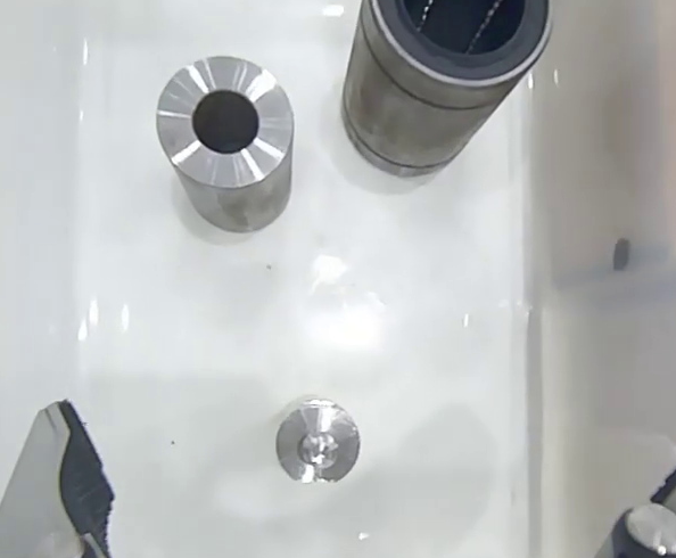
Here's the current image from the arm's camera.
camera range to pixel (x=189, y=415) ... 19.6 centimeters.
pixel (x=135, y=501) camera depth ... 19.0 centimeters.
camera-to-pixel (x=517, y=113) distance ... 22.3 centimeters.
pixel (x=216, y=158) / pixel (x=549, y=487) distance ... 16.8 centimeters.
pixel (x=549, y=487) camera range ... 20.0 centimeters.
